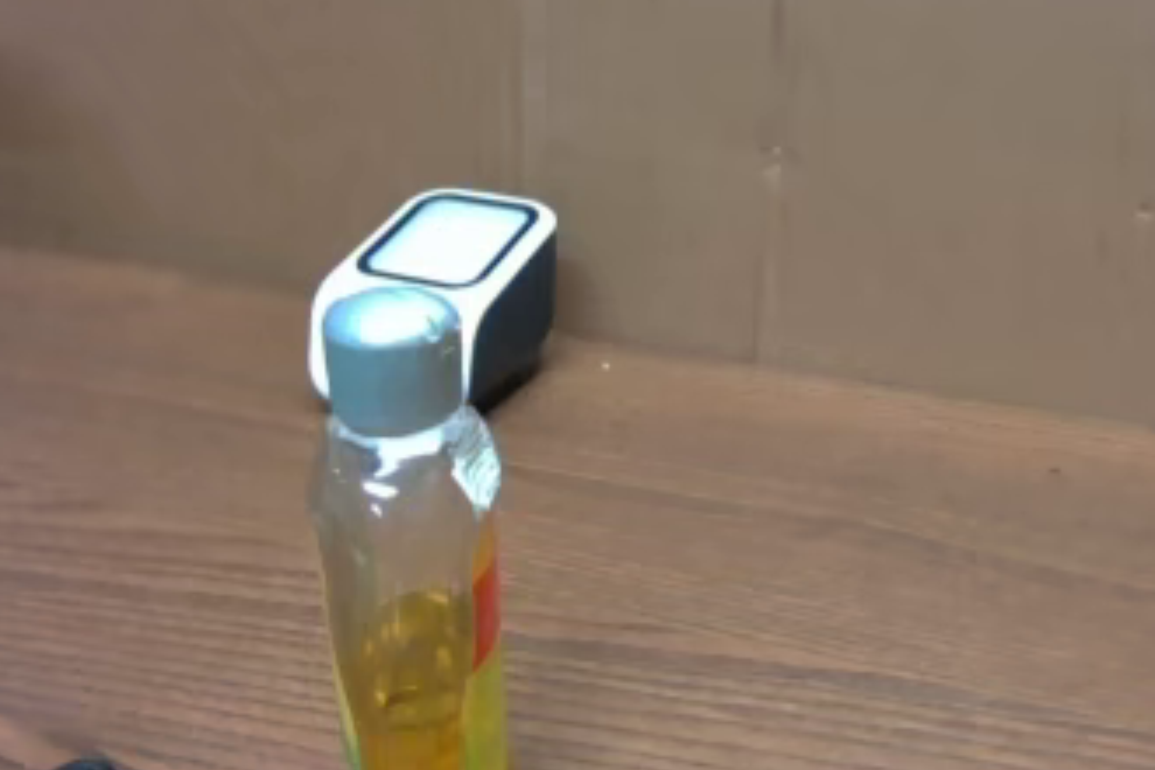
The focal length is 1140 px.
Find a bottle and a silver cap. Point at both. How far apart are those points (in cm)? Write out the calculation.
Bottle: pixel (407, 481), depth ≈ 26.3 cm
Silver cap: pixel (390, 327), depth ≈ 25.4 cm
Difference in the image plane ≈ 3.5 cm
Depth difference = 26.3 - 25.4 = 0.9 cm
Total distance = √(difference in the image plane² + depth difference²) = √(3.5² + 0.9²) = 3.6 cm
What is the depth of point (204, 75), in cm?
69.5
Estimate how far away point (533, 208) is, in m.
0.608
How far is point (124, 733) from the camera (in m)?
0.359
